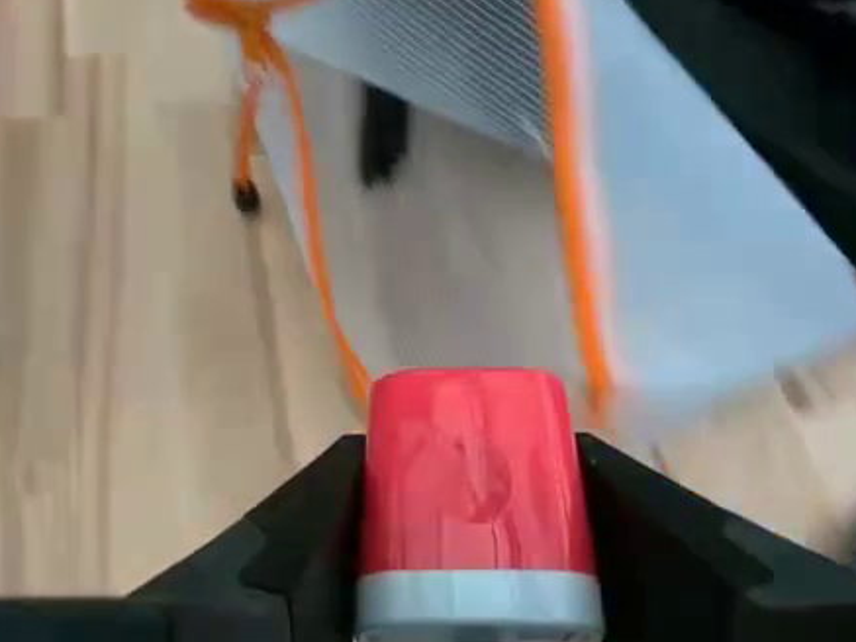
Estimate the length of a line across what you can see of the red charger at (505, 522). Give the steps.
Real span ≈ 2.9 cm
Edges: (365, 522), (586, 522)
Apparent span = 586 - 365 = 221 px
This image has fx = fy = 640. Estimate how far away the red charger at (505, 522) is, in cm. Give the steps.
Depth = focal length × real span / apparent span = 640 × 2.9 / 221 = 8.4 cm
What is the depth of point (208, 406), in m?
0.275
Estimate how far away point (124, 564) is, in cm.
25.1
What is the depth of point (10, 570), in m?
0.248
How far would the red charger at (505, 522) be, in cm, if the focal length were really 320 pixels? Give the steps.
Depth = focal length × real span / apparent span = 320 × 2.9 / 221 = 4.2 cm
